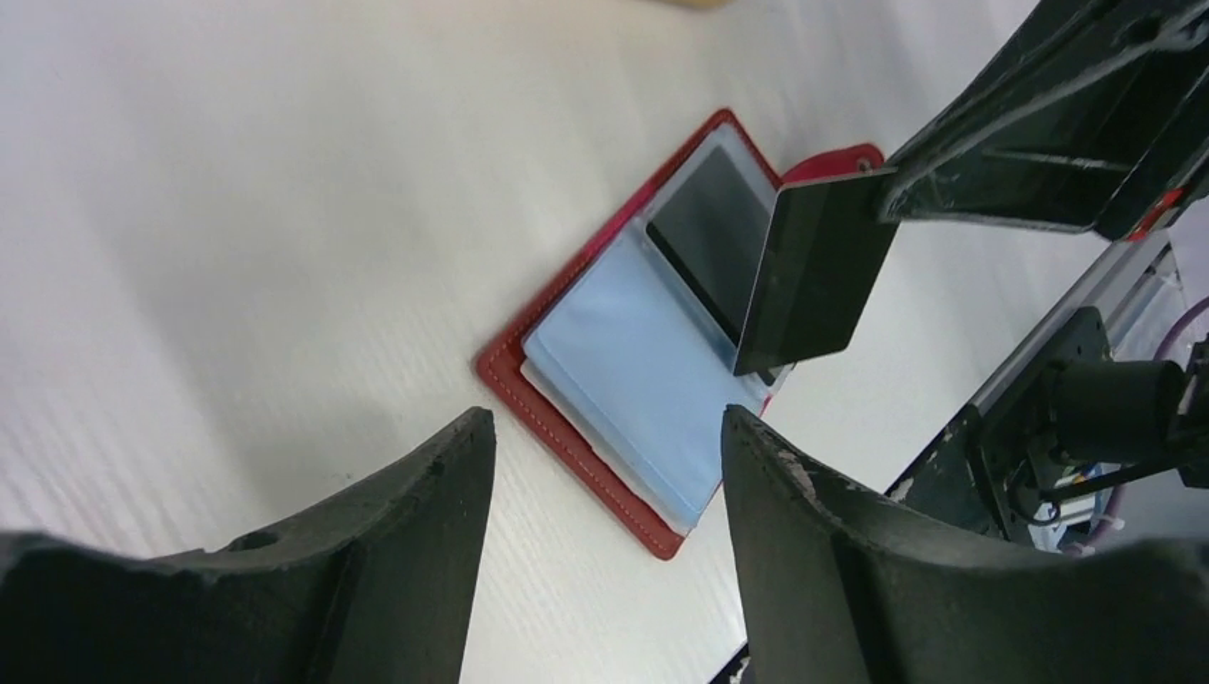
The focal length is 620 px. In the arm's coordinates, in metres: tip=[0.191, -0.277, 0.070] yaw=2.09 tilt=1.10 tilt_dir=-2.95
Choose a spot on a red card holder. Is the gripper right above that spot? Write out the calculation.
Red card holder: pixel (501, 356)
Going straight down, the gripper lands at: (506, 422)
Gap right in the picture: about -0.003 m
Gap up in the picture: about 0.021 m
Picture right, in the arm's axes = (cos(yaw), sin(yaw)) = (cos(2.09), sin(2.09)) = (-0.496, 0.868)
Picture up, in the arm's axes = (-sin(yaw), cos(yaw)) = (-0.868, -0.496)
Move = gap right * picture right + gap up * picture up = -0.003 * (-0.496, 0.868) + 0.021 * (-0.868, -0.496) = (-0.017, -0.013) m
Target = tip + move = (0.191, -0.277) + (-0.017, -0.013) = (0.174, -0.290) m
Distance to move = sqrt((-0.017)^2 + (-0.013)^2) = 0.021 m
Lined up (within 0.02 m)? 0.021 >= 0.02, so no
